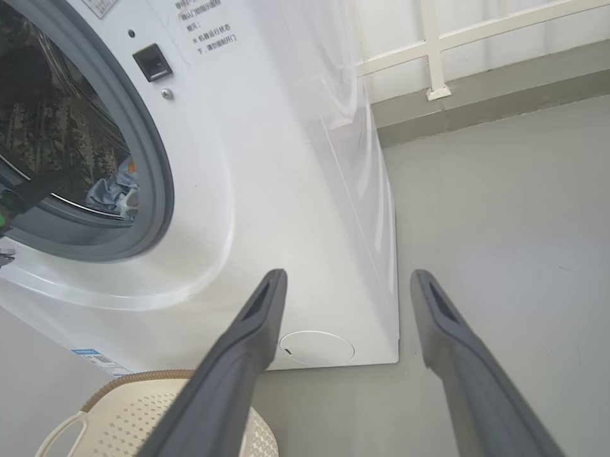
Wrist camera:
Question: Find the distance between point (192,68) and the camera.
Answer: 20.8 cm

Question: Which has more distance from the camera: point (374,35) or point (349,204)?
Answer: Point (374,35)

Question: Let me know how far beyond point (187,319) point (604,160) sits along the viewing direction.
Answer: 11.8 cm

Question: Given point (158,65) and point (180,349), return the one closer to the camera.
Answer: Point (158,65)

